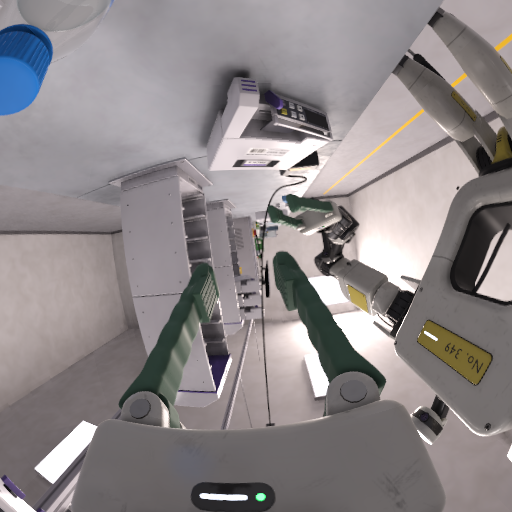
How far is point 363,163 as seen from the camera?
9.306 ft

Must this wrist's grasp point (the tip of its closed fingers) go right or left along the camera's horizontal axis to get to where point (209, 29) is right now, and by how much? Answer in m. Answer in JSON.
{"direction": "left", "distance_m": 0.043}

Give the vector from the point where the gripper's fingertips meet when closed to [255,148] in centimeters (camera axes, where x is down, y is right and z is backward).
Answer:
(-22.1, 0.8, -20.9)

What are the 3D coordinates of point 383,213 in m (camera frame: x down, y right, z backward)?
(-0.824, 2.473, -3.720)

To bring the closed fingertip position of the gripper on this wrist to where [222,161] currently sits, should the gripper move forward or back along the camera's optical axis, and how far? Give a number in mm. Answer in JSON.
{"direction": "forward", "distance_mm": 253}

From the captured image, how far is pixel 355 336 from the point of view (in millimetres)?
4104

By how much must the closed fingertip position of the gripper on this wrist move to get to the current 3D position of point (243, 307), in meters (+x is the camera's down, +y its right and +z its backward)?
(0.272, -0.061, -1.033)

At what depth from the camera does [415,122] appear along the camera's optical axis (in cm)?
145.5

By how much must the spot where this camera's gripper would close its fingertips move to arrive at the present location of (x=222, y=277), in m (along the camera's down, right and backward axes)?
(0.099, -0.171, -0.989)

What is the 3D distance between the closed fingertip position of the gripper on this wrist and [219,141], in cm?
28.2

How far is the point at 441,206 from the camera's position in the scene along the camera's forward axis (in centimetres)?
206.4

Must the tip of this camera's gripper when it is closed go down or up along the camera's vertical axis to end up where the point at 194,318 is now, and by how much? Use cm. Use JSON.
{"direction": "down", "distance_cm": 2.3}

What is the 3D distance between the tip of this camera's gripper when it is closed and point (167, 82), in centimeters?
29.1

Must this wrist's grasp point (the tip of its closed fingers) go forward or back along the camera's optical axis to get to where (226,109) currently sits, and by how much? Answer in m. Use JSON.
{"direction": "forward", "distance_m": 0.109}

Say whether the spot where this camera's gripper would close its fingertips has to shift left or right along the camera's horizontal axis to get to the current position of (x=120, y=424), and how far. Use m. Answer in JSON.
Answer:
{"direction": "left", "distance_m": 0.034}

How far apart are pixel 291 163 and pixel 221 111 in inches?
8.94

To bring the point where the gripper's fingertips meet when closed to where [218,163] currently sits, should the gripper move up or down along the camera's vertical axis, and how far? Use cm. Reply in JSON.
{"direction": "up", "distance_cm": 21.4}

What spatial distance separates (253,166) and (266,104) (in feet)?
0.651

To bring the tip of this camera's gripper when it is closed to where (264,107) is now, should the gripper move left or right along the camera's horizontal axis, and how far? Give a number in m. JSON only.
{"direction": "right", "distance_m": 0.023}

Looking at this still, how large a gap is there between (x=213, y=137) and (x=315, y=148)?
0.209 metres
